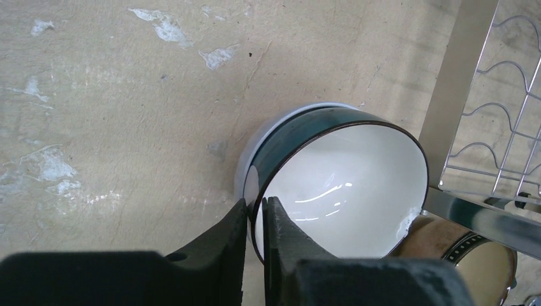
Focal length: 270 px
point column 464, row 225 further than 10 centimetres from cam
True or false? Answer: true
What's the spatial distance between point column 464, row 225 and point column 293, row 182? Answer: ~12.4 centimetres
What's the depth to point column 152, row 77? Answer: ~19.2 centimetres
